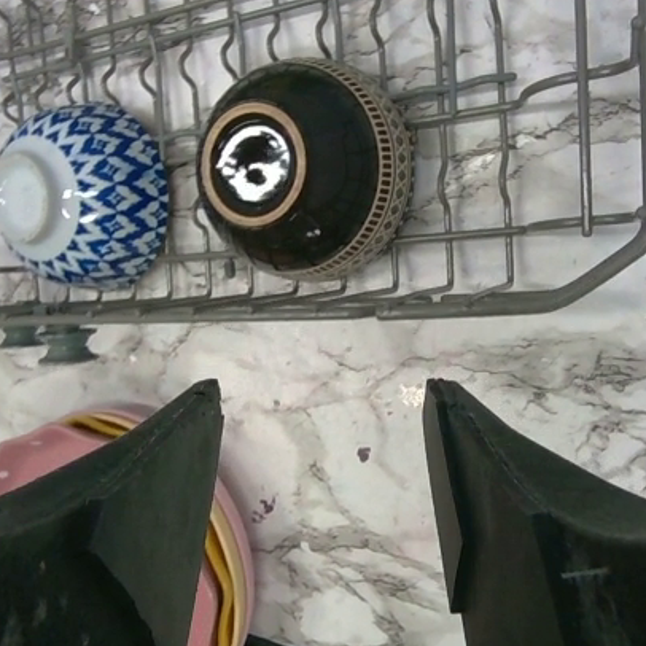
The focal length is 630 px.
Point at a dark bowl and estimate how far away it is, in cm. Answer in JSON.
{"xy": [304, 159], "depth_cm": 26.4}
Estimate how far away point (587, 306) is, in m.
0.295
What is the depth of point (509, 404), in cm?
31.7
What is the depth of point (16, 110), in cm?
42.8
